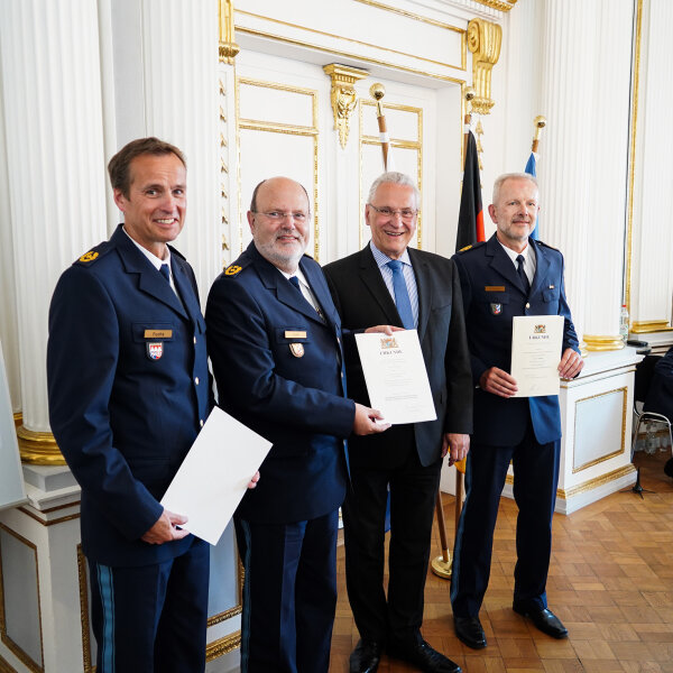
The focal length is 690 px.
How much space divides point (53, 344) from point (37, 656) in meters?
1.27

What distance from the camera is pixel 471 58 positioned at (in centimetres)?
438

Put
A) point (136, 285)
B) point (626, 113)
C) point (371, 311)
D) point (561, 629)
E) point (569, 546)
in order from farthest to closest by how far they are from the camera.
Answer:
point (626, 113), point (569, 546), point (561, 629), point (371, 311), point (136, 285)

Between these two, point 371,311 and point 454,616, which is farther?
point 454,616

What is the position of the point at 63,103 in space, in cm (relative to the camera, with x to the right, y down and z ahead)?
(-81, -69, 204)

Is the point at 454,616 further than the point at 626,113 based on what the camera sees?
No

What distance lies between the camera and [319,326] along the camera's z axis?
6.66 feet

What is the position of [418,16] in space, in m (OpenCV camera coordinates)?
(0.48, -1.87, 4.00)

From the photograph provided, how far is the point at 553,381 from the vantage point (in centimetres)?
264

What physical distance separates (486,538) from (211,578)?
1.07m

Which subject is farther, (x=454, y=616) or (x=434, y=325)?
(x=454, y=616)

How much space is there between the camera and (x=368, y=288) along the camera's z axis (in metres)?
2.35

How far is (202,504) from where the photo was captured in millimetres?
1707

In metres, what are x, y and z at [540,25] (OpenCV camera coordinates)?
(1.33, -2.04, 4.50)

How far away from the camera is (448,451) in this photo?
2.48 m

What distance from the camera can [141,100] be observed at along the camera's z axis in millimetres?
2293

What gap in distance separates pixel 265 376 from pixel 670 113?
4.76 meters

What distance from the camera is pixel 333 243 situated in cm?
391

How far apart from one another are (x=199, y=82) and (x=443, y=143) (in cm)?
246

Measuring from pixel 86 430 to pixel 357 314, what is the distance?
1.08 m

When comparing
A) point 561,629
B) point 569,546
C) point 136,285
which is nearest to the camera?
point 136,285

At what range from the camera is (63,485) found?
2113 mm

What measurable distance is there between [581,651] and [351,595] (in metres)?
0.95
